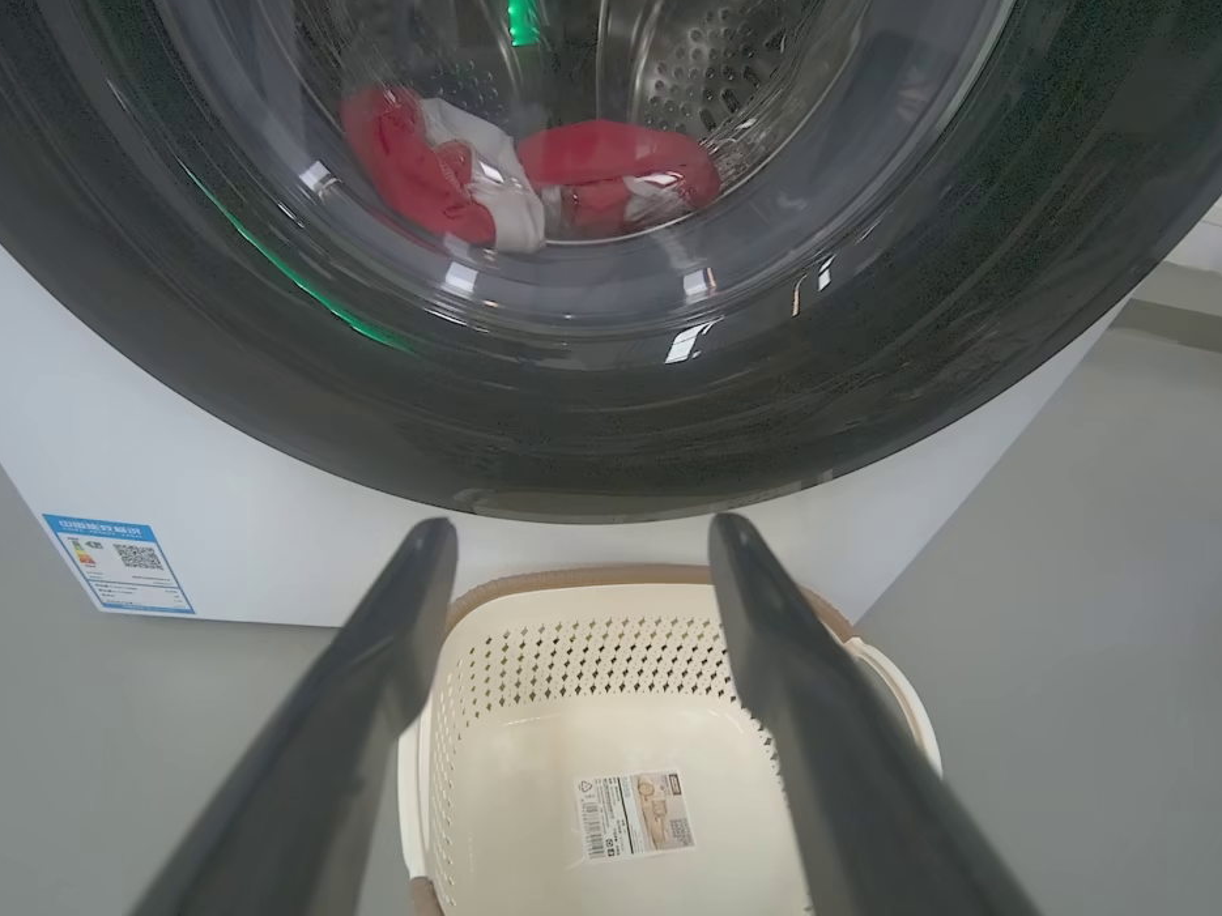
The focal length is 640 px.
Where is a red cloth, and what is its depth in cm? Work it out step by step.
Pixel: (421, 175)
Endpoints: (387, 203), (449, 141)
Size in pixels = √((449 - 387)² + (203 - 141)²) = 88 px
Actual size ≈ 4.3 cm
Depth = focal length · actual size / size in pixels = 640 · 4.3 / 88 = 31.3 cm
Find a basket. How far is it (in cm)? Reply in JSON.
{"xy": [590, 789], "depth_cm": 46.6}
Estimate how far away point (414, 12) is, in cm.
27.5
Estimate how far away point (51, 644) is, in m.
0.44
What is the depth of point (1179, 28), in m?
0.21
